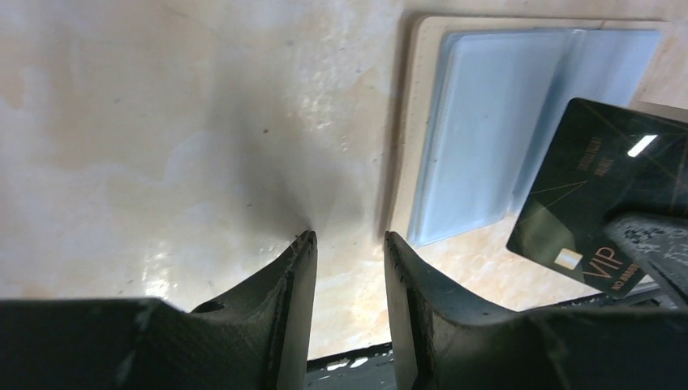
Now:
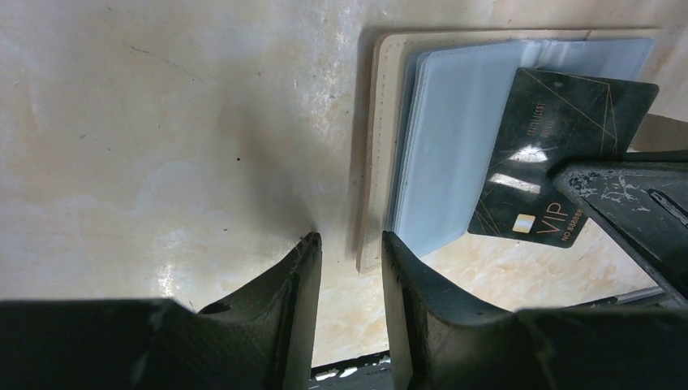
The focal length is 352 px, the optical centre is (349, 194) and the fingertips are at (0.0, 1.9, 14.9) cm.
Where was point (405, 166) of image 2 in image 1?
[435, 144]
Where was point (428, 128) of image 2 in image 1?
[458, 109]
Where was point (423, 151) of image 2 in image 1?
[452, 130]
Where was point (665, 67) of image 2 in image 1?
[665, 57]
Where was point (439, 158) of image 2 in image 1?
[469, 140]
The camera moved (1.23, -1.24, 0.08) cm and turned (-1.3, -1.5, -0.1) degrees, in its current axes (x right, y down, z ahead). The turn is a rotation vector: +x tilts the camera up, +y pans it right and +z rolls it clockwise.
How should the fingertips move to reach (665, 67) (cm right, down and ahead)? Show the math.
Same point in image 1: (665, 57)
Lens distortion: small
Corrected for the turn = (665, 57) rotated by (1.3, 1.5, 0.1) degrees = (685, 45)
Shift in y = 45 - 67 = -22 px
Pixels from centre = 45 - 194 = -149 px
Depth = (focal length * move down - pixels from centre * move ahead) / shift = (352 * (-1.24) - (-149) * 0.08) / (-22) = (-436.48 - (-11.92)) / (-22) = -424.56 / (-22) = 19.3 cm
Right of the camera: about 17.6 cm
Down from the camera: about -7.1 cm
Offset = (right, down, depth) - fingertips = (17.6, -7.1, 19.3) - (0.0, 1.9, 14.9) = (17.6, -9.0, 4.4) cm
If I closed now, would that point be between the fingertips? no
